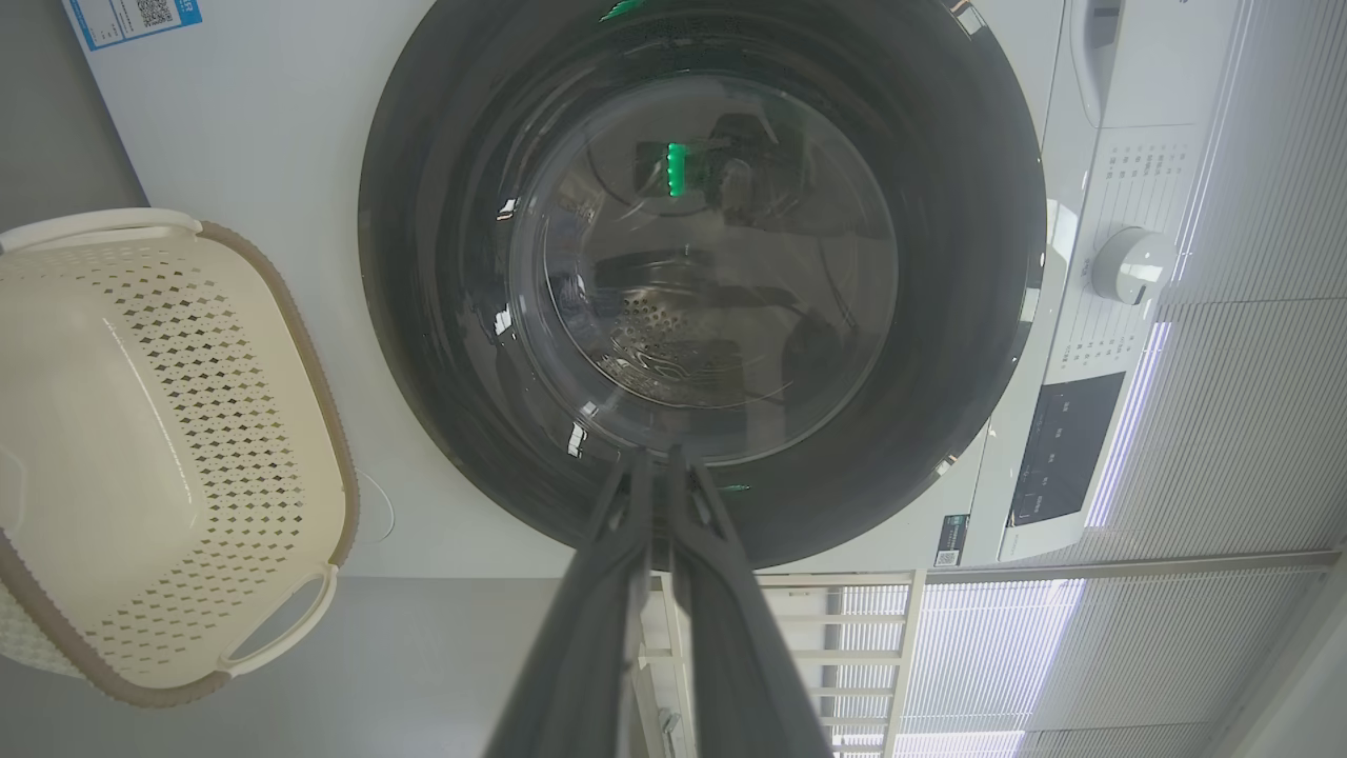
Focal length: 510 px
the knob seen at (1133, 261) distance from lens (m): 0.400
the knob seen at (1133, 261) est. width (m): 0.059
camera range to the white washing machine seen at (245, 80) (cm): 34.9
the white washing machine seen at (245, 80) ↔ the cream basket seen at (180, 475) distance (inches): 13.1
